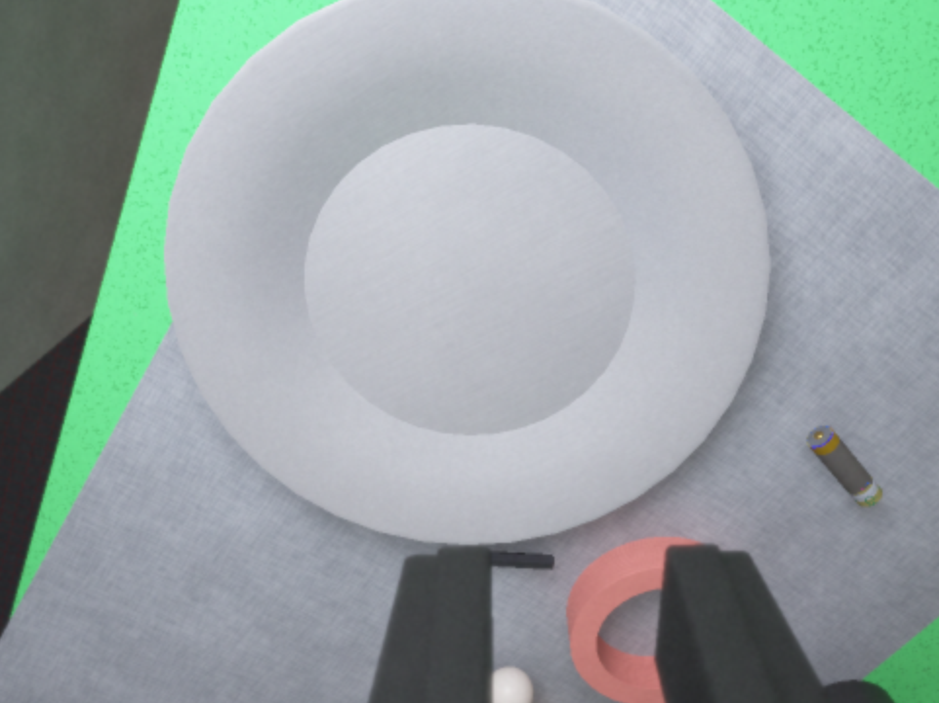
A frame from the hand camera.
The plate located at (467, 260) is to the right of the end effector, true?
no
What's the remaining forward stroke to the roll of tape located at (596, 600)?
approximately 23.4 centimeters
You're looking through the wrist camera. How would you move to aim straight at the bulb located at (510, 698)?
left 0.3 centimeters, down 28.6 centimeters
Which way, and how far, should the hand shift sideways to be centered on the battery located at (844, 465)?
right 16.3 centimeters
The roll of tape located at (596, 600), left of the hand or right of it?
right
